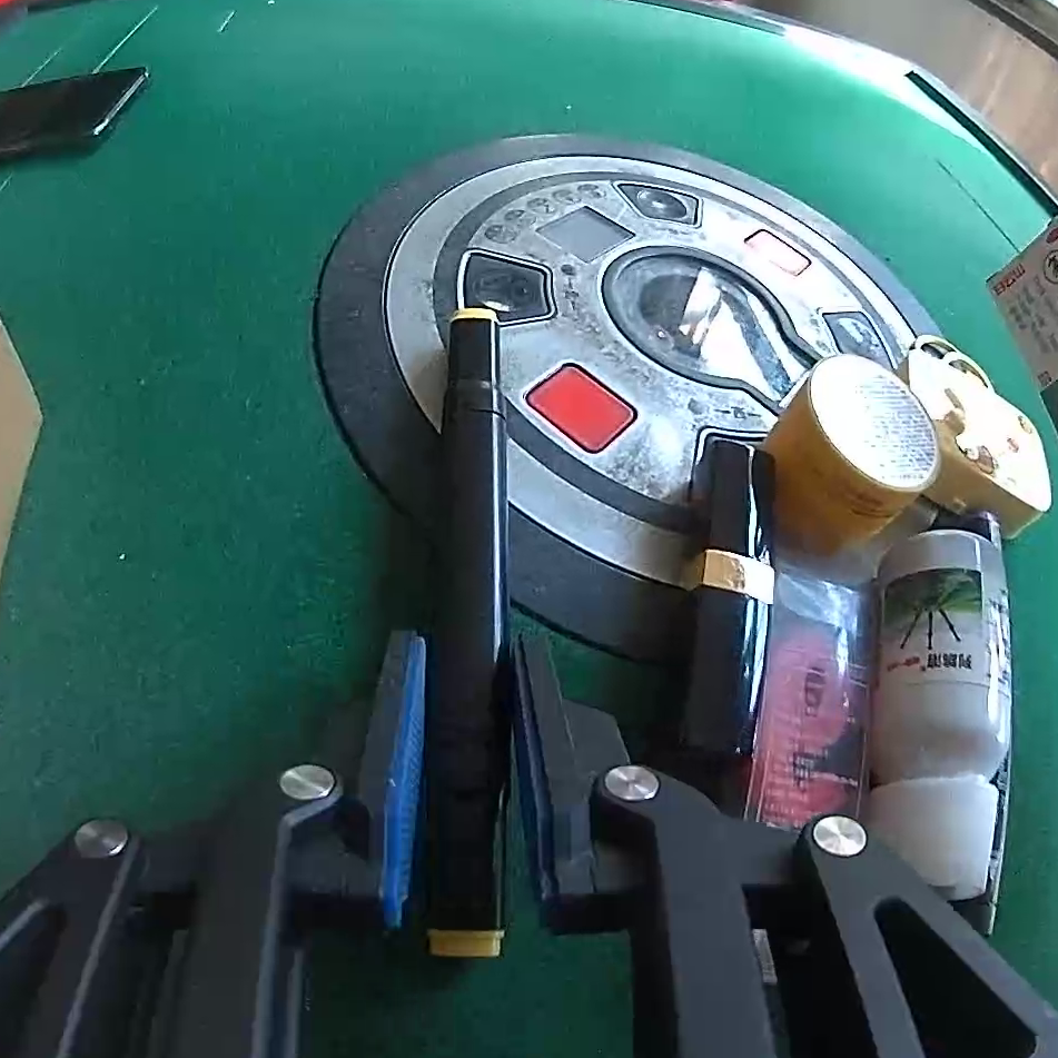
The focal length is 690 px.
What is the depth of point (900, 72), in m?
0.472
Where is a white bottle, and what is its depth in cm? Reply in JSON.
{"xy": [945, 643], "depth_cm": 11.0}
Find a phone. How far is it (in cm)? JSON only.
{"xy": [12, 126], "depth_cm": 23.5}
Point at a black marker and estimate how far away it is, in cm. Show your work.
Position in the image: (468, 610)
Edge pixels: (431, 631), (509, 633)
Size in pixels = √((509 - 431)² + (633 - 631)²) = 78 px
Real size ≈ 1.3 cm
Depth = focal length · real size / size in pixels = 690 · 1.3 / 78 = 11.5 cm
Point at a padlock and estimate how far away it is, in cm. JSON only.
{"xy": [972, 432], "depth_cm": 16.1}
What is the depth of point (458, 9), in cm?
36.2
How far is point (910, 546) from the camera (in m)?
0.129
